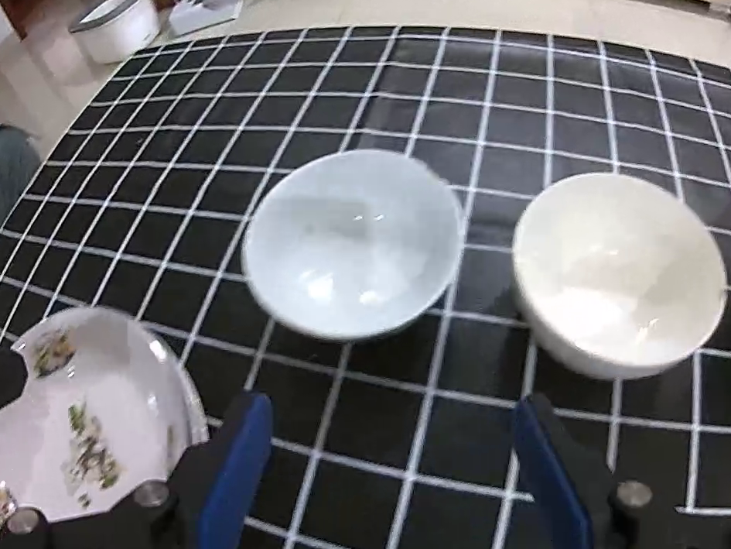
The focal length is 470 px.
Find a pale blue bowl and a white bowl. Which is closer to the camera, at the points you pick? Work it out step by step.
Pale blue bowl: pixel (352, 255), depth: about 27.5 cm
White bowl: pixel (619, 275), depth: about 25.0 cm
Compare the depths: 25.0 < 27.5
Answer: white bowl
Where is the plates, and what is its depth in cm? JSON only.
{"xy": [81, 426], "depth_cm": 22.8}
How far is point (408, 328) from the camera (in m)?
0.263
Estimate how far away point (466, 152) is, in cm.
32.7
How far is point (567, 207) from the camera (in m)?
0.235
